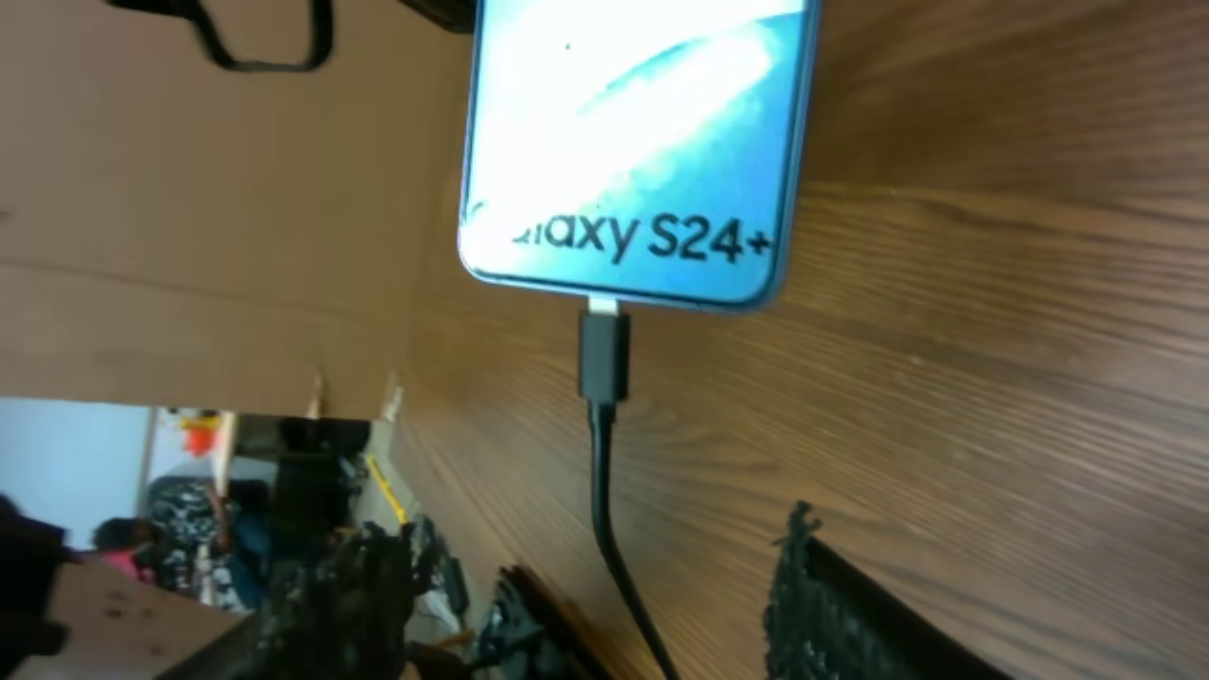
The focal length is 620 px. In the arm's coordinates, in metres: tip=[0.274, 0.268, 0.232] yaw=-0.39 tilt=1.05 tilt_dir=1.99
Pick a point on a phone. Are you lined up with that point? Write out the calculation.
Phone: pixel (635, 129)
Where the gripper would land, going straight down: (1078, 507)
Error right in the picture ≈ -0.007 m
Error up in the picture ≈ 0.082 m
Picture right, in the arm's axes = (cos(yaw), sin(yaw)) = (cos(-0.39), sin(-0.39)) = (0.925, -0.380)
Picture up, in the arm's axes = (-sin(yaw), cos(yaw)) = (0.380, 0.925)
Move = error right × picture right + error up × picture up = -0.007 × (0.925, -0.380) + 0.082 × (0.380, 0.925) = (0.025, 0.079) m
New position = tip + move = (0.274, 0.268) + (0.025, 0.079) = (0.299, 0.347) m
Distance to move = √(0.025² + 0.079²) = 0.083 m
Lined up (within 0.02 m)? 0.083 ≥ 0.02, so no
